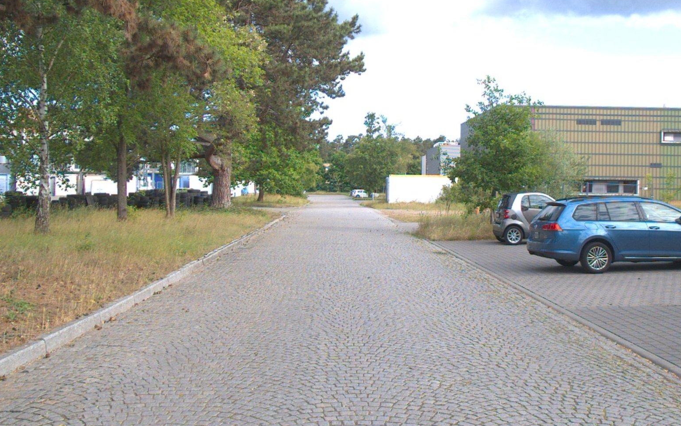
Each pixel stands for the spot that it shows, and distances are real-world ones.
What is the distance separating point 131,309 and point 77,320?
167 centimetres

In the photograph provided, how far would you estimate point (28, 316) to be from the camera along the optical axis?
24.8ft

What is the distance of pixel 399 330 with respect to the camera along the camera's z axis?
25.7 ft

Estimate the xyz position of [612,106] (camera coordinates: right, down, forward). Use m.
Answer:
(29.97, -11.08, 77.09)

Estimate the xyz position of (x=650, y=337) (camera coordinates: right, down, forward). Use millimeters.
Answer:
(3577, 1366, 8136)

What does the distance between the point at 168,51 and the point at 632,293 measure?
27.9ft

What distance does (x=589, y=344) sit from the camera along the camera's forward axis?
7552 millimetres

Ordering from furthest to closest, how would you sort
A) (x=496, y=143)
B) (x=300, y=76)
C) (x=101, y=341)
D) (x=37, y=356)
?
(x=300, y=76), (x=496, y=143), (x=101, y=341), (x=37, y=356)

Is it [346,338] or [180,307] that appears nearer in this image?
[346,338]

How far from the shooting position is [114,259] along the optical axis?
12.6 metres

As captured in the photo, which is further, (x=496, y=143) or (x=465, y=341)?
(x=496, y=143)

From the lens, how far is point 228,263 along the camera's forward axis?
15569 mm

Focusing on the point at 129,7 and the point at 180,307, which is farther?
the point at 129,7

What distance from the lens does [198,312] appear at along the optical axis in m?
9.12

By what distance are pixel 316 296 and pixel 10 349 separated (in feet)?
15.1

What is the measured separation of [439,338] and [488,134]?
63.1 feet

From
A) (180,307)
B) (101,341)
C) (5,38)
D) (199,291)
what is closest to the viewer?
(101,341)

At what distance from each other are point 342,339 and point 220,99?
18335mm

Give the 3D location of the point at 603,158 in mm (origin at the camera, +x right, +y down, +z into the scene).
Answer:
(28845, -5665, 77182)

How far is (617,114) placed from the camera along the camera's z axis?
7706 cm

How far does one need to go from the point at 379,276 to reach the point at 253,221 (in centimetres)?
1656

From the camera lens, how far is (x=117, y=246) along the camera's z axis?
44.0 ft

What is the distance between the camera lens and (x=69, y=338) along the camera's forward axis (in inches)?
297
